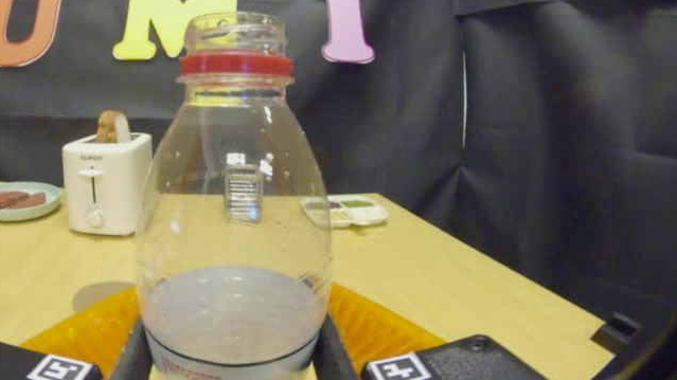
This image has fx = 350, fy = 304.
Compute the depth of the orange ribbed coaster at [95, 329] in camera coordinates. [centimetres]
8.1 cm.
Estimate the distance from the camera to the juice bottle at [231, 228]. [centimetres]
7.8 cm.
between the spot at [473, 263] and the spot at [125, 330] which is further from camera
The spot at [473, 263].
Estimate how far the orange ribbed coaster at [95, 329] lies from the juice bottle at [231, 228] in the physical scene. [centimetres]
6.2 cm.
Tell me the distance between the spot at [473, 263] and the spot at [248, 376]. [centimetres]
46.1 cm.
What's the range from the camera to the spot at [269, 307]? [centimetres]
8.5 cm.
